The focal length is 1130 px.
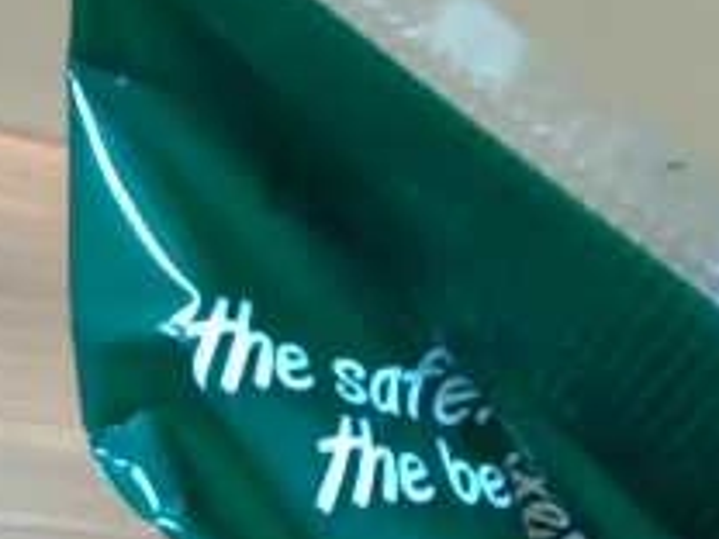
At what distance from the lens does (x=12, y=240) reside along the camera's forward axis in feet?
2.050

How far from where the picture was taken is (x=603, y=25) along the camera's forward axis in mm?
570

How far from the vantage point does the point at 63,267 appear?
2.034 feet

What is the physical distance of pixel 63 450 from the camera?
552mm
